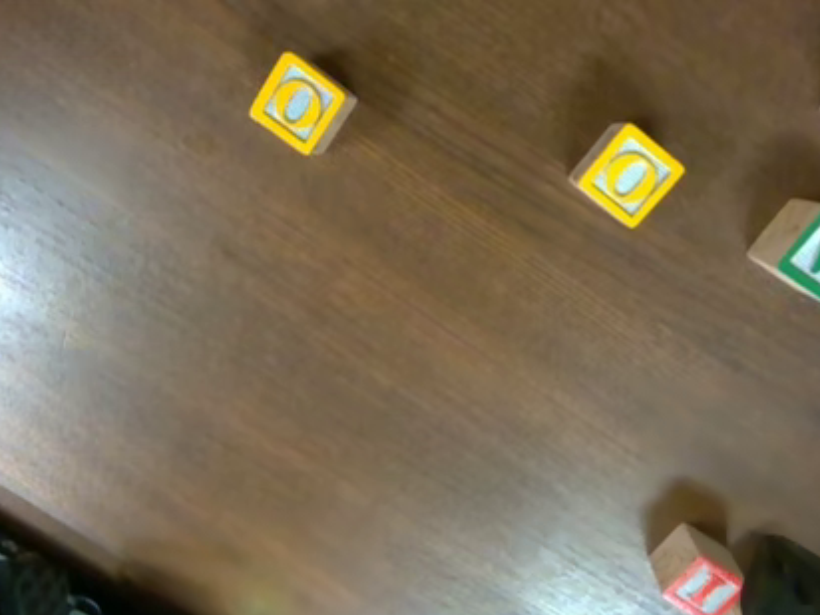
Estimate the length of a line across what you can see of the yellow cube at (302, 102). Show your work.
Physical span ≈ 3.0 cm
Edges: (280, 135), (323, 74)
Span in pixels = √((323 − 280)² + (135 − 74)²) = 75 px
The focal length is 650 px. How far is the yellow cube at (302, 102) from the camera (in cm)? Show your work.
Distance = focal length × physical span ÷ span in pixels = 650 × 3.0 ÷ 75 = 26.0 cm
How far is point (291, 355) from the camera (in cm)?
33.4
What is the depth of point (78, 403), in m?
0.36
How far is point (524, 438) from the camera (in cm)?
33.2
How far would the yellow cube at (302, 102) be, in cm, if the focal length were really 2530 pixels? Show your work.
Distance = focal length × physical span ÷ span in pixels = 2530 × 3.0 ÷ 75 = 101.2 cm
